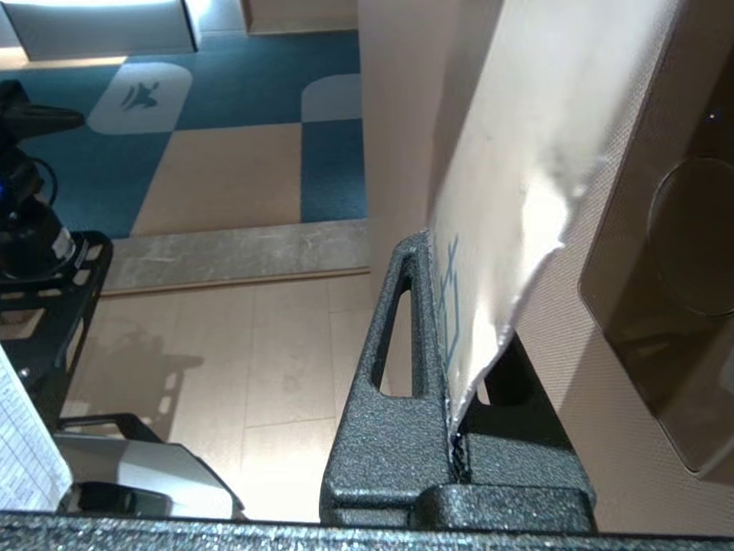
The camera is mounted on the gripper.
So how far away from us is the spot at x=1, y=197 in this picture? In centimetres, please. I'd estimate 56.6 centimetres.
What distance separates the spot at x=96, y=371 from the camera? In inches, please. It's 48.2 inches away.
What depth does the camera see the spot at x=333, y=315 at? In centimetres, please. Depth: 130.7 centimetres.
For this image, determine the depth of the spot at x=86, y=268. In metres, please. 0.685 metres.
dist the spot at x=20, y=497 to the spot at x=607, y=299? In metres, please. My estimate is 0.559 metres.
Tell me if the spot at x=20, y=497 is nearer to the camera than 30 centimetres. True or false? false
